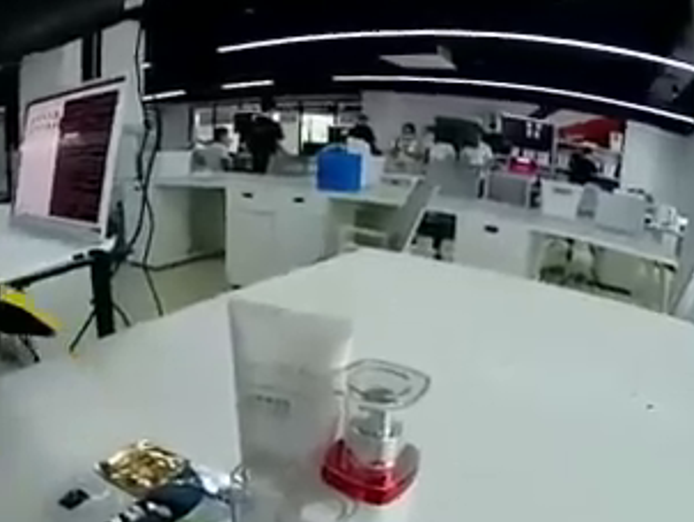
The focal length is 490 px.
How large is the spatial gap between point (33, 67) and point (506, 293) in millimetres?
4558

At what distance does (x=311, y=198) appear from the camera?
113.45 inches

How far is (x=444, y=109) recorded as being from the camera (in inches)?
219.22

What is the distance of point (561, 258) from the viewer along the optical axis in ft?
14.372

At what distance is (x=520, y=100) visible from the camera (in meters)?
5.305

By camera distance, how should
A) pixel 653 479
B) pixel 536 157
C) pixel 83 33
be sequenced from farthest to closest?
1. pixel 536 157
2. pixel 83 33
3. pixel 653 479

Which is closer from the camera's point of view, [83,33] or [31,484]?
[31,484]

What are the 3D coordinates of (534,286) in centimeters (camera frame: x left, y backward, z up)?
(-43.6, -107.2, -4.5)

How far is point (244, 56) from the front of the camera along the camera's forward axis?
5293mm

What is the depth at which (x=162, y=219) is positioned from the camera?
3.637 meters

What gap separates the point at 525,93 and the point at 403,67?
4.799ft

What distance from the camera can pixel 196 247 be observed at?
390.0 cm

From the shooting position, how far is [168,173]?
11.949 feet

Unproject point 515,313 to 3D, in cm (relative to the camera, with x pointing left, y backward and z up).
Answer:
(-31.2, -85.3, -8.7)

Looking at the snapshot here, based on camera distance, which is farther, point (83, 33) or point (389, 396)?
point (83, 33)

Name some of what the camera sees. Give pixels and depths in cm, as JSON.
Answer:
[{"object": "tall white tube", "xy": [288, 385], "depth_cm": 20.9}, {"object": "red collar", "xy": [366, 456], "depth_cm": 19.2}]

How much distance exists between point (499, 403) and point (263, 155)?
4.193 m

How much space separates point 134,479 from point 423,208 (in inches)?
78.26
